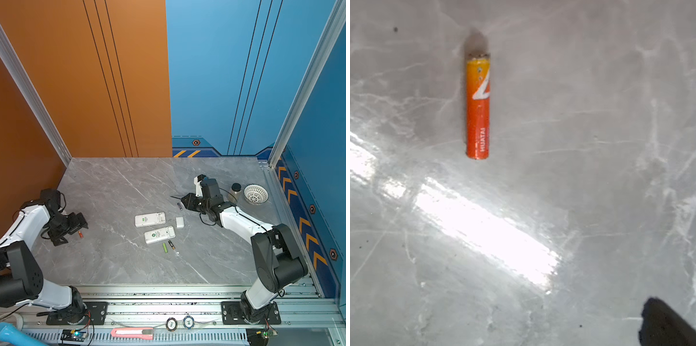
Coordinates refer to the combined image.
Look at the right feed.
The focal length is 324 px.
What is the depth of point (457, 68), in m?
0.138
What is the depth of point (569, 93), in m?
0.149
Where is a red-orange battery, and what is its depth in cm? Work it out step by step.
Position in the image: (477, 107)
Endpoints: (477, 55), (477, 159)
Size in the image = 159 - 55 = 104 px
Actual size ≈ 4.3 cm
Distance = focal length * actual size / size in the image = 324 * 4.3 / 104 = 13.4 cm
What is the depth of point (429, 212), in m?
0.160
